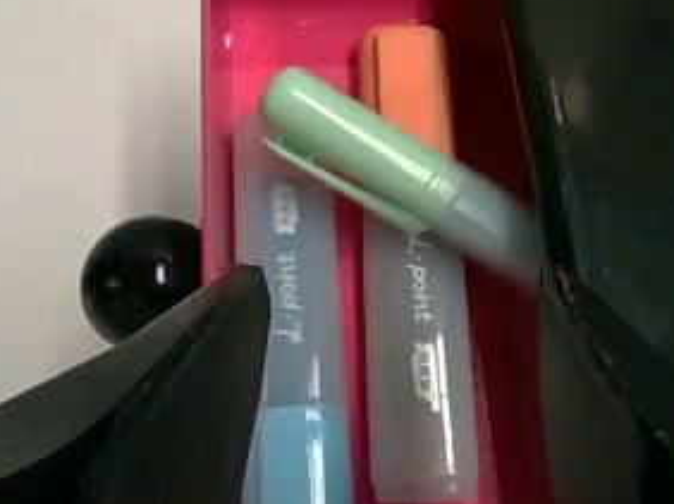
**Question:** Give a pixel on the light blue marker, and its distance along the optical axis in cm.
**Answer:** (292, 435), 19.2 cm

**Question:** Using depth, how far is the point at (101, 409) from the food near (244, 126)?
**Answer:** I don't see the food anywhere in the frame.

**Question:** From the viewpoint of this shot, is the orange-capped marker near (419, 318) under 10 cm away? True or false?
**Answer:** False.

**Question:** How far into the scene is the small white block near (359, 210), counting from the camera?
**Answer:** I don't see any small white block in this image.

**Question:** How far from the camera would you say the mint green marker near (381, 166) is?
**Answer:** About 19.7 cm.

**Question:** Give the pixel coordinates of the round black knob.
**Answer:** (142, 275)

